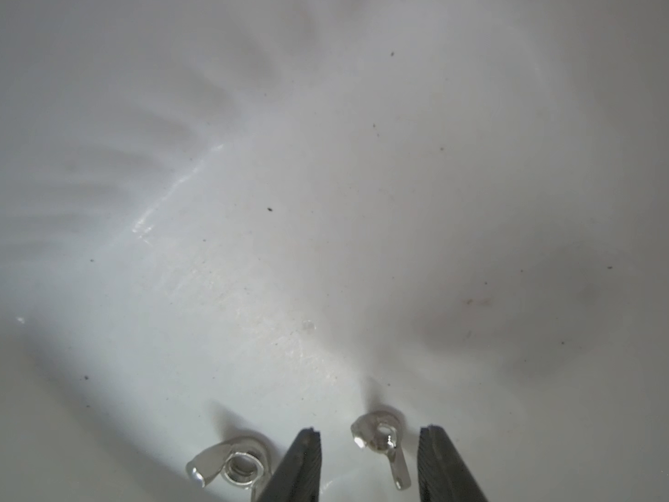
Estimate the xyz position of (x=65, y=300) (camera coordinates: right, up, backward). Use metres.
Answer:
(-0.103, -0.018, -0.118)

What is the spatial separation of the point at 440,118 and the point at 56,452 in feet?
0.653

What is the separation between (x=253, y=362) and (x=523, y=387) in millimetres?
112

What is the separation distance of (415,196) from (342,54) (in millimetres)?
48

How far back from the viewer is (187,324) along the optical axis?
0.401 feet

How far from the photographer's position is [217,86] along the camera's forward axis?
0.312 feet

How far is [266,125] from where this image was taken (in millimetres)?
103

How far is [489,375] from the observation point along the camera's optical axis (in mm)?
126

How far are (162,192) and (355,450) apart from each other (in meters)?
0.126

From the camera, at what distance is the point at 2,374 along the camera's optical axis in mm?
124

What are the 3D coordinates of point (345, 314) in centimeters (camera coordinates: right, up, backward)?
(0.4, -2.3, -12.0)

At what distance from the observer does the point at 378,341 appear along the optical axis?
0.403 ft

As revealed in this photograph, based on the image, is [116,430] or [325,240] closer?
[325,240]

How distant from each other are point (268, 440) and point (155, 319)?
2.69 inches

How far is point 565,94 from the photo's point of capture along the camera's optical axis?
9.8 centimetres

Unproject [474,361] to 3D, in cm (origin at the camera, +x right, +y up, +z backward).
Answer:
(5.7, -4.2, -12.5)

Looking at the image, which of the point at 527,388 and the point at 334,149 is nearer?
the point at 334,149

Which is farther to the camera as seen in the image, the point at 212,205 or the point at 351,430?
the point at 351,430

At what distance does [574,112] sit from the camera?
3.91 inches

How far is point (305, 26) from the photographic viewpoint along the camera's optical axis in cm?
9.3

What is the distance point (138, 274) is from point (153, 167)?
0.039m
